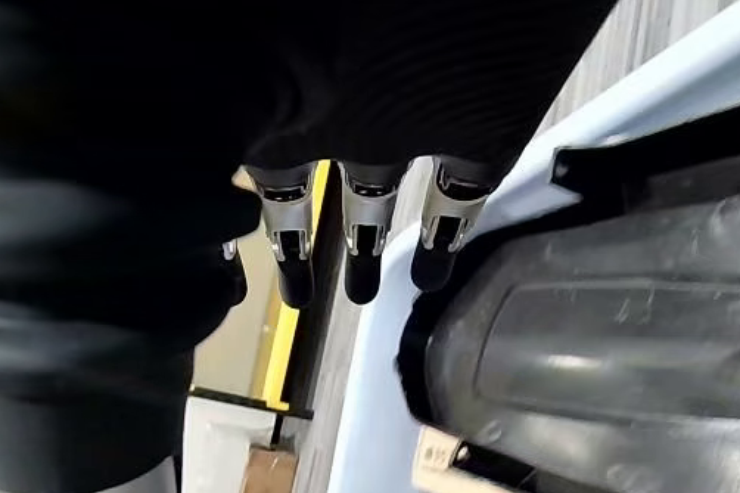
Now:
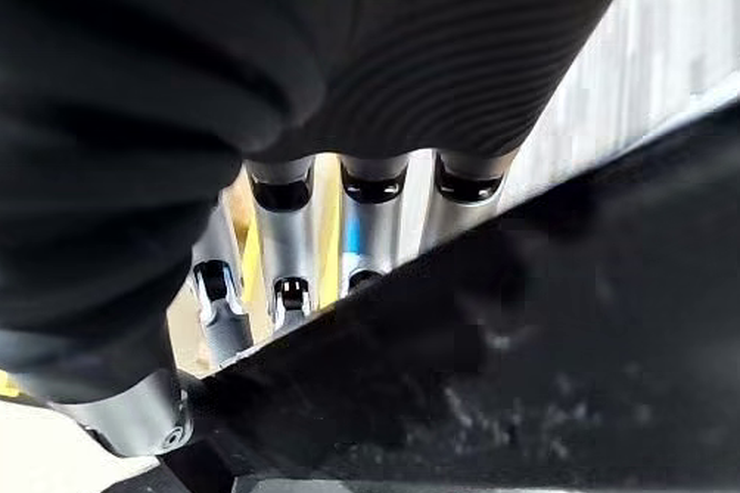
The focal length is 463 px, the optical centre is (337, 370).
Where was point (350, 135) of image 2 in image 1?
on the gripper
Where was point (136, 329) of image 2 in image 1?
on the gripper
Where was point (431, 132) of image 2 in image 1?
on the gripper
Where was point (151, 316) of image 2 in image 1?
on the gripper
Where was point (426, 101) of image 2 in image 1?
on the gripper
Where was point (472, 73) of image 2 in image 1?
on the gripper
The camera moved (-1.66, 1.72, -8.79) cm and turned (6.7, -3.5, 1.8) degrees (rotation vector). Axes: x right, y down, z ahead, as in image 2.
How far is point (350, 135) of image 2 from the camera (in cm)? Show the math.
Match in image 1: it moves with the camera, so can't triangulate
Depth by eye ≈ 8.2 cm
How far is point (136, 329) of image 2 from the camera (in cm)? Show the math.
Match in image 1: it moves with the camera, so can't triangulate
Depth by eye ≈ 7.8 cm
